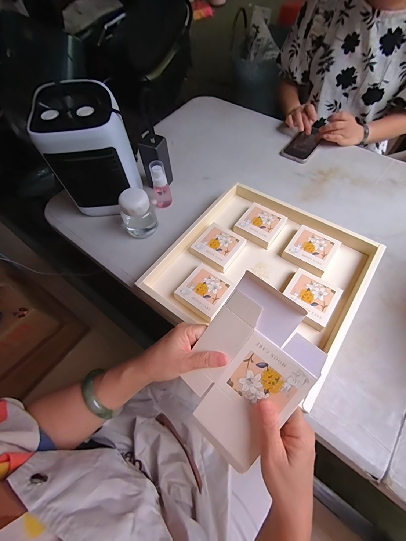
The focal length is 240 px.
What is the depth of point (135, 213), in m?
0.512
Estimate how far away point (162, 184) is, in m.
0.561
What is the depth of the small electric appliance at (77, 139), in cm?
52.8
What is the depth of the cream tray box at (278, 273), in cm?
48.2
